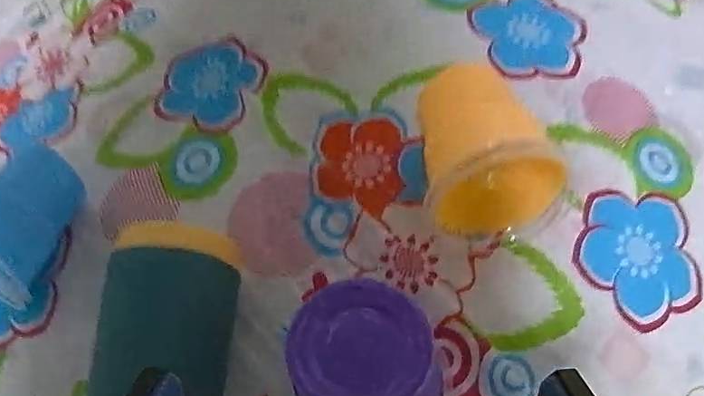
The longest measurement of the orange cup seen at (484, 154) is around 4 inches.
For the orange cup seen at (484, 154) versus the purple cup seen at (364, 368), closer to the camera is the purple cup.
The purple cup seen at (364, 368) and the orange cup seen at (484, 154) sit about 4 inches from each other.
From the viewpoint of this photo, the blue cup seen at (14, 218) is 10 inches away.
